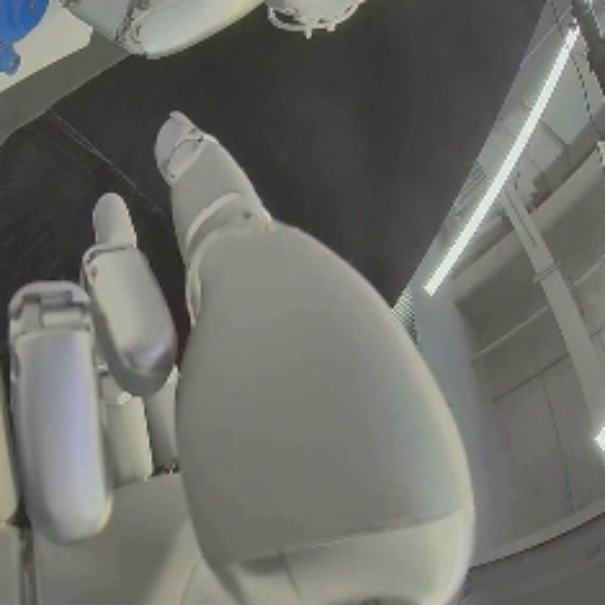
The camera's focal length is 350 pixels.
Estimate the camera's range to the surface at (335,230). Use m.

1.084 m.

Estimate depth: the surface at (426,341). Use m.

2.195 m.

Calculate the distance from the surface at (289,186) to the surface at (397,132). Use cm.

35.2 cm.

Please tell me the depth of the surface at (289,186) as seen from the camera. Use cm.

99.5 cm.

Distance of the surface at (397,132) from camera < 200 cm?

Yes.

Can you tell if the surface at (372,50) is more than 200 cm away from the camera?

No.

